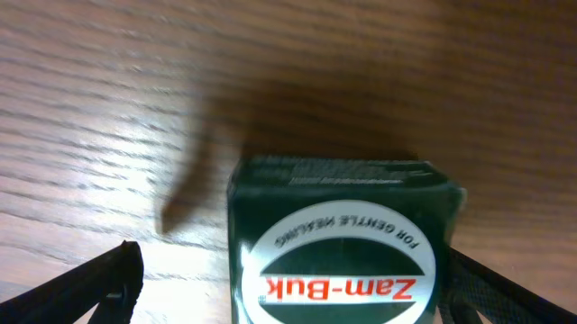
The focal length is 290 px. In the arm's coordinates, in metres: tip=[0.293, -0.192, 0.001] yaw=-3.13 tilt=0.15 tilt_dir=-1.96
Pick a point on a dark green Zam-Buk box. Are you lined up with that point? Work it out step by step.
Dark green Zam-Buk box: pixel (341, 223)
Going straight down, the gripper lands at: (285, 267)
Offset right in the picture: about 0.014 m
Offset up in the picture: about 0.023 m
Picture right, in the arm's axes = (cos(yaw), sin(yaw)) = (cos(-3.13), sin(-3.13)) = (-1.000, -0.012)
Picture up, in the arm's axes = (-sin(yaw), cos(yaw)) = (0.012, -1.000)
Move = offset right * picture right + offset up * picture up = 0.014 * (-1.000, -0.012) + 0.023 * (0.012, -1.000) = (-0.014, -0.023) m
Target = tip + move = (0.293, -0.192) + (-0.014, -0.023) = (0.279, -0.215) m
Distance to move = sqrt((-0.014)^2 + (-0.023)^2) = 0.027 m
Lined up (within 0.02 m)? 0.027 >= 0.02, so no
